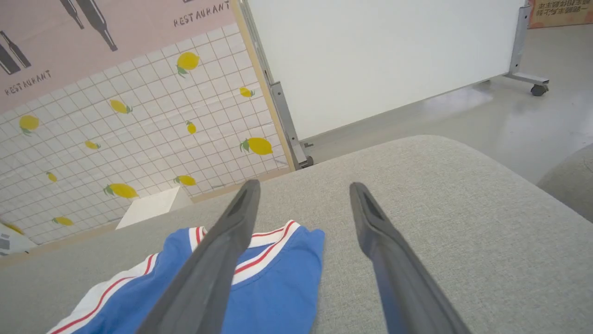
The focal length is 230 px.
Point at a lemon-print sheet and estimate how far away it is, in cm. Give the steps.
Position in the image: (159, 125)
Endpoints: (105, 69), (145, 195)
Apparent size = sqrt((145 - 105)^2 + (195 - 69)^2) = 132 px
True size: about 48.7 cm
Distance = focal length * true size / apparent size = 230 * 48.7 / 132 = 84.9 cm
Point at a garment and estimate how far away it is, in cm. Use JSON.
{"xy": [272, 297], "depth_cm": 22.5}
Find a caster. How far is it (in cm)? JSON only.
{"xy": [538, 91], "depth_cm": 101.5}
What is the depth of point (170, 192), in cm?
91.4
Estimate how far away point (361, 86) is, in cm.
102.9
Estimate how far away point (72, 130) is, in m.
0.76
